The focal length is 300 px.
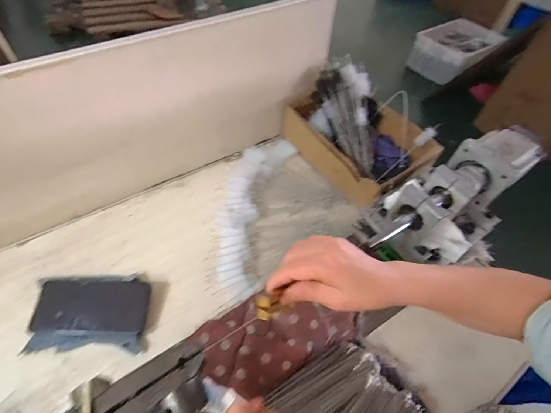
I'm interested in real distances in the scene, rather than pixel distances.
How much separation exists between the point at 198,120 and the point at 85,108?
0.187 meters

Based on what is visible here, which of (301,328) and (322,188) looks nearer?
(301,328)

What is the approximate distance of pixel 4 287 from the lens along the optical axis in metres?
0.480

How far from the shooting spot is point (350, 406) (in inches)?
14.50

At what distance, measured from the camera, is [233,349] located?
38.2cm

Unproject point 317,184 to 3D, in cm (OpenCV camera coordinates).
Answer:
(8.8, -4.6, 62.8)

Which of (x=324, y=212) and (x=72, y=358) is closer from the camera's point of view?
(x=72, y=358)

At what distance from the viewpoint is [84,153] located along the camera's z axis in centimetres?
48.6

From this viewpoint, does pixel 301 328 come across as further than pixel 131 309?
No

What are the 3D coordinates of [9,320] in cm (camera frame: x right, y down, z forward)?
(-39.7, 17.0, 44.1)

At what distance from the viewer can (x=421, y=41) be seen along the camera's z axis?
2160 millimetres

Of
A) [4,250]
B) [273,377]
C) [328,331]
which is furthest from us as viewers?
[4,250]

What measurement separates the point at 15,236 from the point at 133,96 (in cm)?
32.9

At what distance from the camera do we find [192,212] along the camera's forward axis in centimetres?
54.0

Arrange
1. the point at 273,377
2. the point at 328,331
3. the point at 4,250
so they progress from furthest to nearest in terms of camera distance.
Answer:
the point at 4,250, the point at 328,331, the point at 273,377

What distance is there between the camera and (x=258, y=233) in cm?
54.7

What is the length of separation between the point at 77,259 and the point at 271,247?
1.117ft

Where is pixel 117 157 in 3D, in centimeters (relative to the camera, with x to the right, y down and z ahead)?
(-27.9, -8.7, 52.3)

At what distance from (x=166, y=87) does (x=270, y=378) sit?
0.481 meters

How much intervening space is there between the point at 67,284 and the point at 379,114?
66.5 centimetres

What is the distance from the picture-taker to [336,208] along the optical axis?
0.602 m

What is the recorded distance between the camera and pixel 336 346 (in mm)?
412

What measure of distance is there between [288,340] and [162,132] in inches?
16.57
